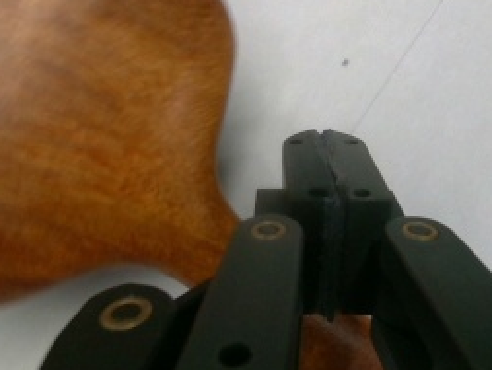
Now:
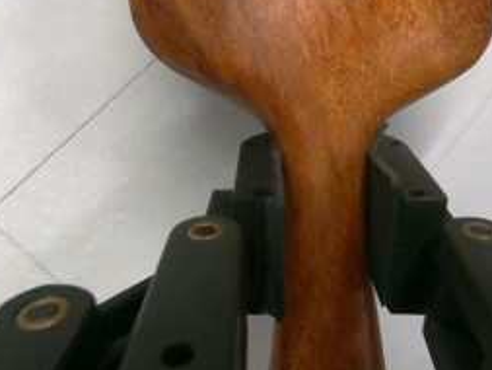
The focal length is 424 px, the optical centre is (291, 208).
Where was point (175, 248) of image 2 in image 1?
on the gripper
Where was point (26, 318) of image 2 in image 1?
on the gripper
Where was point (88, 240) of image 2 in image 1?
out of view
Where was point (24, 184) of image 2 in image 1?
out of view
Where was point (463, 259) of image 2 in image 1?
on the gripper
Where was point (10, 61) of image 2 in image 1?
out of view
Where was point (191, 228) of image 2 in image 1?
on the gripper
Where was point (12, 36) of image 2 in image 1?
out of view
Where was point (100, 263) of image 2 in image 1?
out of view
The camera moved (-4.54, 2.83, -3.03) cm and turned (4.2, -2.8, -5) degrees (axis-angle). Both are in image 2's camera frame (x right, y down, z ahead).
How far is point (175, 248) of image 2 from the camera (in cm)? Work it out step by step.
In image 1: it moves with the camera, so can't triangulate
Estimated depth ≈ 7.2 cm
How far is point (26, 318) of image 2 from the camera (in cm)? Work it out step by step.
In image 1: it moves with the camera, so can't triangulate
Estimated depth ≈ 5.9 cm
